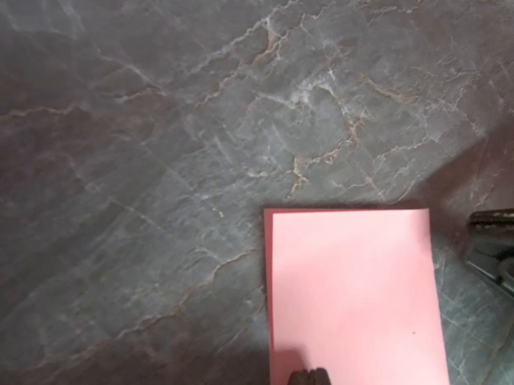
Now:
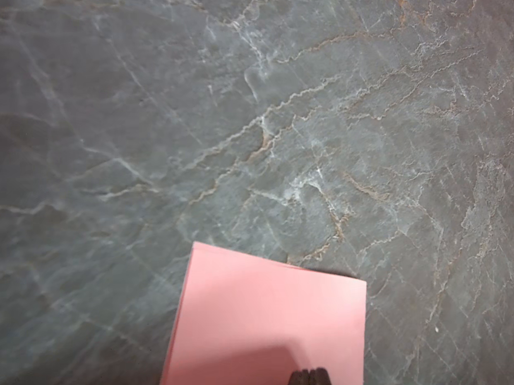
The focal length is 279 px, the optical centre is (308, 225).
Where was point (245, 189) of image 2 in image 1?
[250, 92]
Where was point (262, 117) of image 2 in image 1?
[267, 19]
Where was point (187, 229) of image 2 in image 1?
[194, 129]
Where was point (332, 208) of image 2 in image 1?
[346, 111]
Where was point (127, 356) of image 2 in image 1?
[147, 232]
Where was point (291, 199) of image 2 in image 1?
[299, 102]
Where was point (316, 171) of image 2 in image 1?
[328, 72]
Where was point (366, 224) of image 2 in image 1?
[386, 129]
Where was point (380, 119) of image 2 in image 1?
[410, 11]
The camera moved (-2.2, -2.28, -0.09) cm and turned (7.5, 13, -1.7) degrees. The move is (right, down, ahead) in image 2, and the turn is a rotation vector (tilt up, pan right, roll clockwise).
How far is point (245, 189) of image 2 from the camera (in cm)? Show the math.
Match in image 1: (250, 92)
Lens distortion: small, but non-square pixels can throw off triangulation
Depth ≈ 10.8 cm
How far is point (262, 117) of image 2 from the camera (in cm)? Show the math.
Match in image 1: (267, 19)
Lens distortion: small, but non-square pixels can throw off triangulation
Depth ≈ 12.1 cm
